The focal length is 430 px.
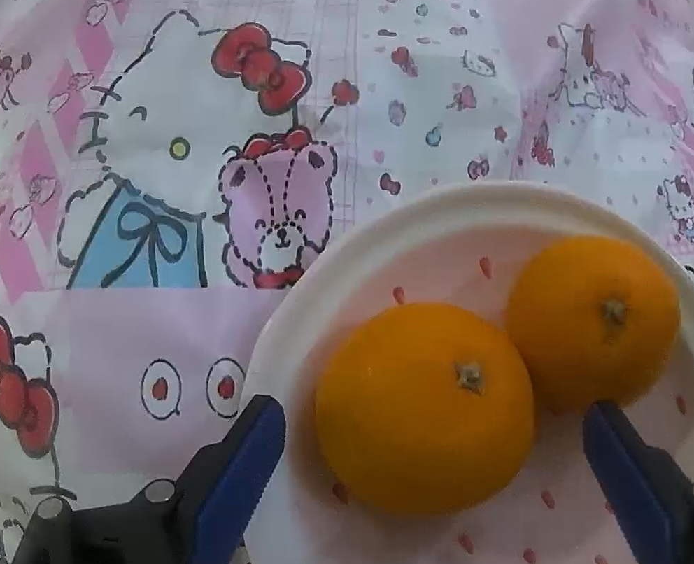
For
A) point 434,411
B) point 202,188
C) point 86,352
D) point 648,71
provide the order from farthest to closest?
point 648,71
point 202,188
point 86,352
point 434,411

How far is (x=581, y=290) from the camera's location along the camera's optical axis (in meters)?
0.117

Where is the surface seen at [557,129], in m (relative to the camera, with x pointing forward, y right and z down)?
(0.175, 0.096, -0.073)

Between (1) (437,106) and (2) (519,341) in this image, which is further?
(1) (437,106)

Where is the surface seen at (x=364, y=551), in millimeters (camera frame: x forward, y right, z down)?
(125, 2, 91)

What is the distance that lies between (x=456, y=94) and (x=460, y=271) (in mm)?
77

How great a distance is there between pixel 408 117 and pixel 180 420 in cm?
13.8

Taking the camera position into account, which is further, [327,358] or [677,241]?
[677,241]

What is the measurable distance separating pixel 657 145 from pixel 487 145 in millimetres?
110

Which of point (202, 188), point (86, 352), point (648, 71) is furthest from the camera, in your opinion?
point (648, 71)

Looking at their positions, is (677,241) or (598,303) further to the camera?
(677,241)

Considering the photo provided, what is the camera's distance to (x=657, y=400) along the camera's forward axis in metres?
0.143

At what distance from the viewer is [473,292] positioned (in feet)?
0.497

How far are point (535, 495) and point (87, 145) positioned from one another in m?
0.220

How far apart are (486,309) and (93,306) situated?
0.140 meters

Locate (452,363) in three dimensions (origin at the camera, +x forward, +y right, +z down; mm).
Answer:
(100, 25, 20)

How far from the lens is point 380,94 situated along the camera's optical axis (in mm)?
163

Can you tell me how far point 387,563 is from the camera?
0.410 ft

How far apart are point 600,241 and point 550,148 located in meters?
0.068

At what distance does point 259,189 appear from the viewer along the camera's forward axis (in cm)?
15.1

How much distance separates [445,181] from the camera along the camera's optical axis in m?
0.158

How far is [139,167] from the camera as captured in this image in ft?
0.479

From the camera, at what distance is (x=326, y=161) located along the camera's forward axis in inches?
6.10
